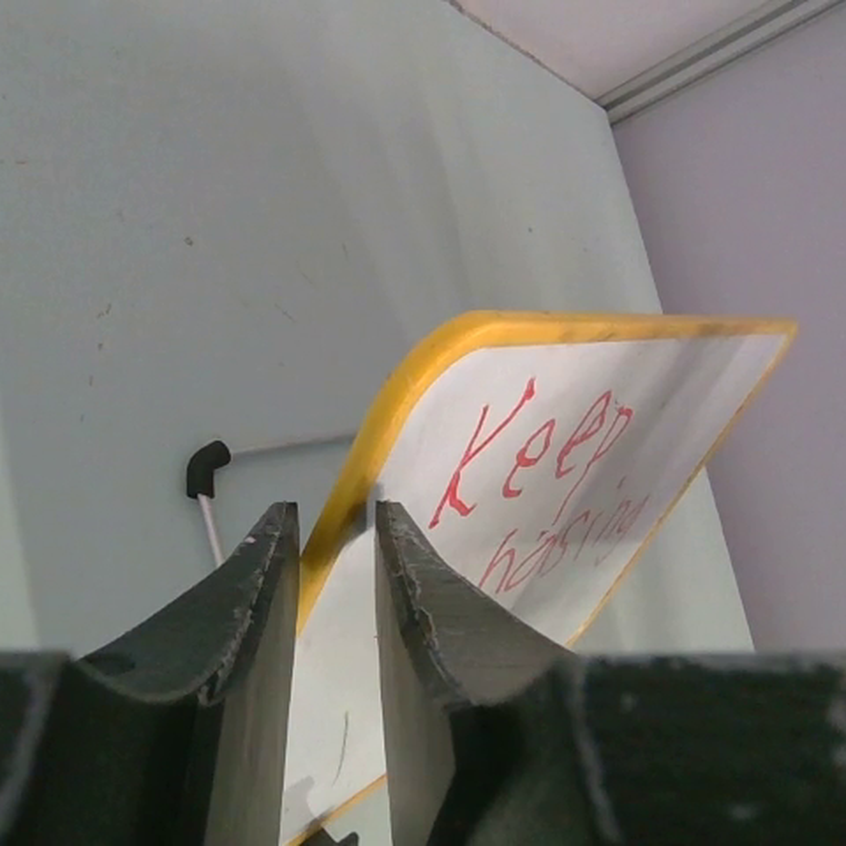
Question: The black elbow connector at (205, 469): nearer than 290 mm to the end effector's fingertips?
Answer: yes

